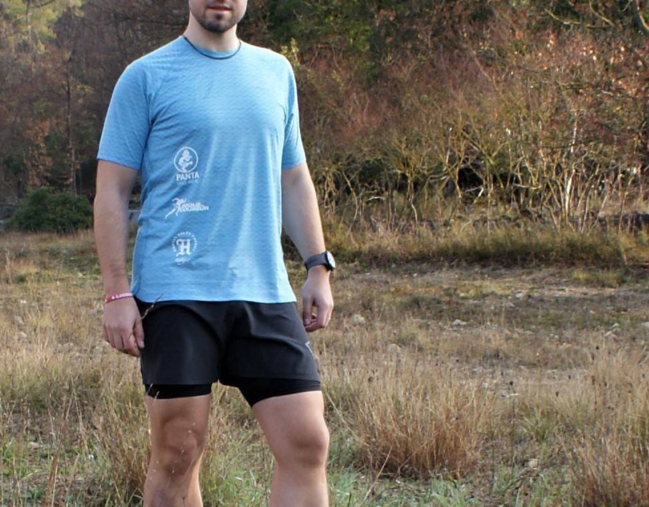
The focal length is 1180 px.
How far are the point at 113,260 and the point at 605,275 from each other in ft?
40.6

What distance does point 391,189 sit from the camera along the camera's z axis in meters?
20.3

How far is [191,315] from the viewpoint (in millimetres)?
2996

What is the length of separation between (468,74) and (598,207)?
373 cm

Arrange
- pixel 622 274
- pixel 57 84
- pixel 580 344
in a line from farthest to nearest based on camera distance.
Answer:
pixel 57 84 > pixel 622 274 > pixel 580 344

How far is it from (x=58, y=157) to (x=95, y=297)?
33.6 metres

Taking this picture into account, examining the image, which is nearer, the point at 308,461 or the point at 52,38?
the point at 308,461

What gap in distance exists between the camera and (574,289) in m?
14.0

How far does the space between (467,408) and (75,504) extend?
193 centimetres

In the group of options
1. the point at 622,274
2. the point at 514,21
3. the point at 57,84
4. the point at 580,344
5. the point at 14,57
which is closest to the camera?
the point at 580,344

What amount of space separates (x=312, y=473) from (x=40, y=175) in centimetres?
4627

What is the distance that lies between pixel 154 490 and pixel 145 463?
1653 mm

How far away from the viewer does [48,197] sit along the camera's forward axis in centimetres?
3509

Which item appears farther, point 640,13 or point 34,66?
point 34,66

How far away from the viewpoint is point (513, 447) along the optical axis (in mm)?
5675

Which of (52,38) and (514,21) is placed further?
(52,38)

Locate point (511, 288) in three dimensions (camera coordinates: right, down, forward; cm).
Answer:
(230, 43, 1448)

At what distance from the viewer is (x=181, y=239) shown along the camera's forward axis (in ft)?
10.00

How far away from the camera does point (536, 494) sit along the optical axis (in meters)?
4.77

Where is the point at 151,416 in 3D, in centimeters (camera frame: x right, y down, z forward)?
(-43, 41, 306)

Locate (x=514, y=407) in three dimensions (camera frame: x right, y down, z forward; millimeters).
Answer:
(1034, 839, 6398)

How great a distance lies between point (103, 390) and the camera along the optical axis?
6.30m

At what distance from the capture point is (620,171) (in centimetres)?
1717
